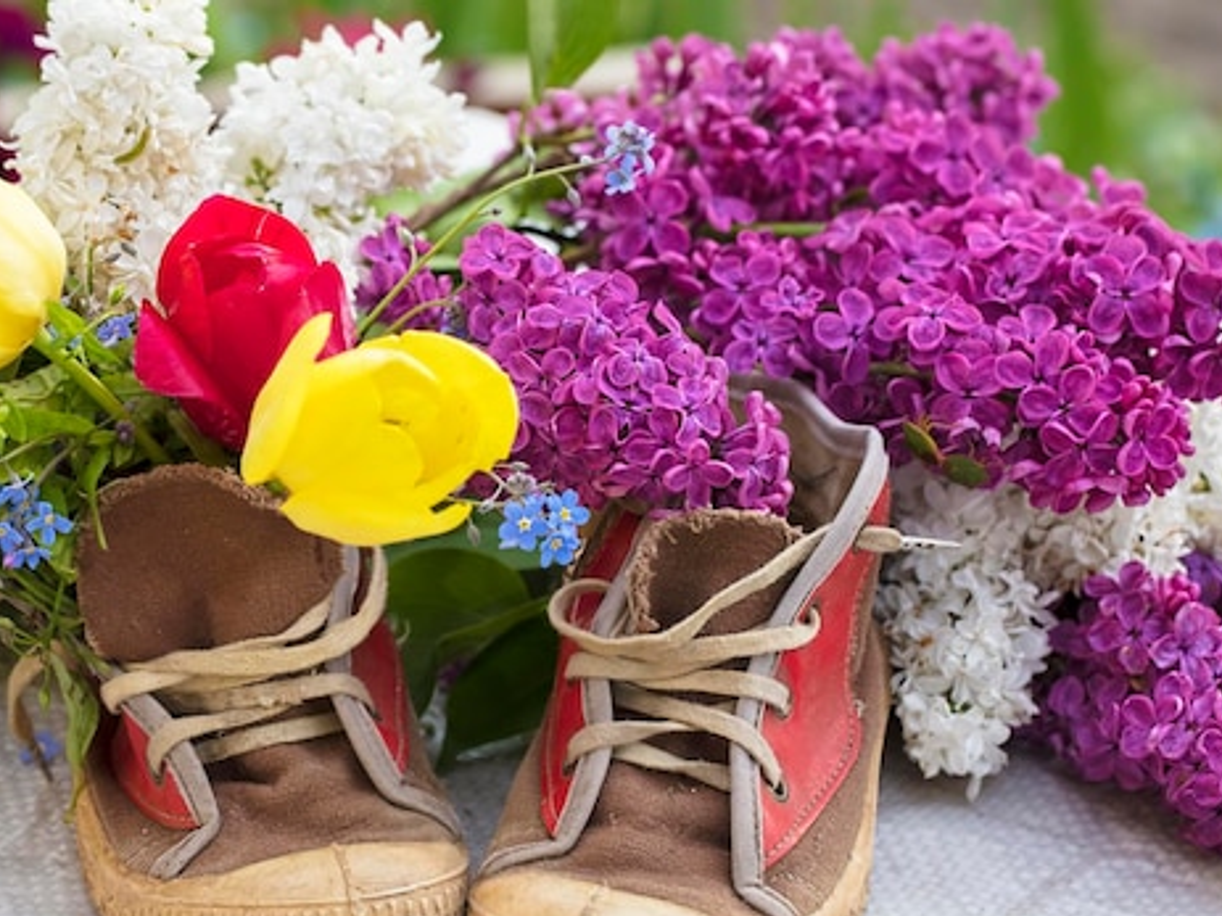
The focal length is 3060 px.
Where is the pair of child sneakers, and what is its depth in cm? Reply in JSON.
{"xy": [600, 809], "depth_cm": 60.4}
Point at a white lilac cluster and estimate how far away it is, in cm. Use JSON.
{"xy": [1049, 560], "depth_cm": 67.8}
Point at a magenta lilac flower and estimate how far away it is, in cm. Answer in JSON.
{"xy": [925, 260], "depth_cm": 66.6}
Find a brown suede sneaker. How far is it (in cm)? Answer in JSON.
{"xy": [700, 766], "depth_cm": 60.9}
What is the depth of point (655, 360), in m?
0.60
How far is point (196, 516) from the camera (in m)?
0.61
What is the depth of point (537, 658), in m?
0.69
